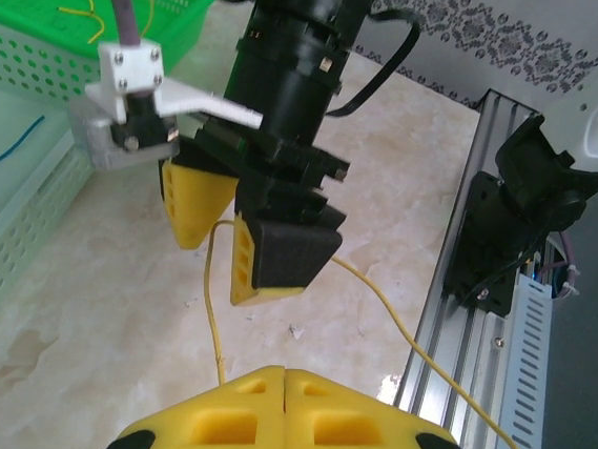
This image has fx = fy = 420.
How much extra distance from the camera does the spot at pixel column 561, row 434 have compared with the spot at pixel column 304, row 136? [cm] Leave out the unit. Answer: 14.6
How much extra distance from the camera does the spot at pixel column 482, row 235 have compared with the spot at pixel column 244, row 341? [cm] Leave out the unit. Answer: 10.7
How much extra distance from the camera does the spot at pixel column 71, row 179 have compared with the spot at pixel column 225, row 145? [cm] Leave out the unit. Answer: 14.9
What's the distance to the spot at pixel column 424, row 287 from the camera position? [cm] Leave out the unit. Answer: 42.4
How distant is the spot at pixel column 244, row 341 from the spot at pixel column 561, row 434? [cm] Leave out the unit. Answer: 29.2
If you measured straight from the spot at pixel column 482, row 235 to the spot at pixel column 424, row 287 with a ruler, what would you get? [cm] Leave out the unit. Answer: 9.4
